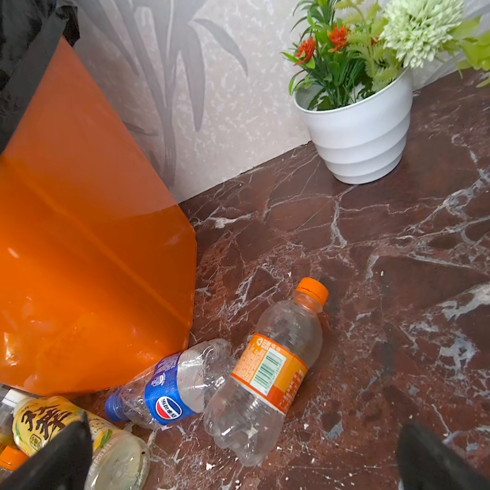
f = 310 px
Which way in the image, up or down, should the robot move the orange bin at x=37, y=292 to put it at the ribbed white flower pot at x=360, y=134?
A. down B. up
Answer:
B. up
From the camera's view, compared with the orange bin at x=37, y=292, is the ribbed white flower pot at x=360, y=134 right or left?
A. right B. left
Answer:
A. right
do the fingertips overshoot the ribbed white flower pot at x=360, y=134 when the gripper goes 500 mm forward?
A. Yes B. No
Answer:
A. Yes
